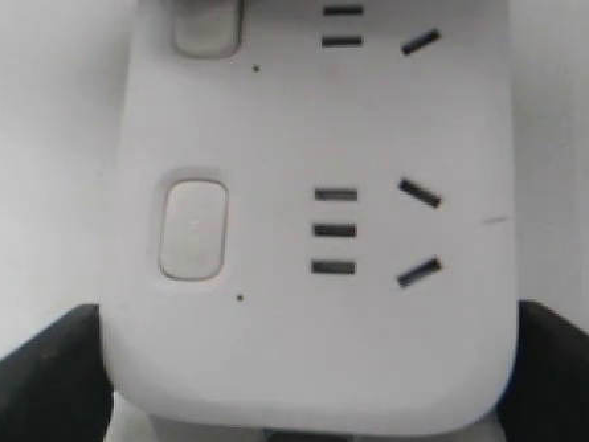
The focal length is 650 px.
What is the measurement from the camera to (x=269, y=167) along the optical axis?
0.117 metres

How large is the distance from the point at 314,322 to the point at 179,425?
4.7 centimetres

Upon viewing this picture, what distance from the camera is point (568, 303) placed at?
0.441ft

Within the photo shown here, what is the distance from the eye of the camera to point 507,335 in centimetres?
10.6

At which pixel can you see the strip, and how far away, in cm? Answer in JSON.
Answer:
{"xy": [318, 312], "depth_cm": 10.9}

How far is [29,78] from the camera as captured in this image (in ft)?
0.522

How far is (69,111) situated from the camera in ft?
0.511

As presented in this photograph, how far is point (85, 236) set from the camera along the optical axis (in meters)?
0.148

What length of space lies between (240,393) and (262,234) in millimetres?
27

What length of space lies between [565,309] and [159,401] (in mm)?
83

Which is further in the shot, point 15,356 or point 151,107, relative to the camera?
point 151,107

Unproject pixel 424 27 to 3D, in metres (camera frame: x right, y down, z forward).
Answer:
(0.024, -0.036, 0.121)

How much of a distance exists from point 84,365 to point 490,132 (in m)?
0.080

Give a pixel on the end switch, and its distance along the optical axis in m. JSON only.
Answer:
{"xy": [193, 228], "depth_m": 0.116}

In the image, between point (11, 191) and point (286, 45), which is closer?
point (286, 45)

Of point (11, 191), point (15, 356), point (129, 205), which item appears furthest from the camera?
point (11, 191)

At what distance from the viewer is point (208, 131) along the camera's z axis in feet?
0.395

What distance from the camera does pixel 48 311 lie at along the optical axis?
145mm

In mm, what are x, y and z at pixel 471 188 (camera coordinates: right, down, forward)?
(31, -6, 112)
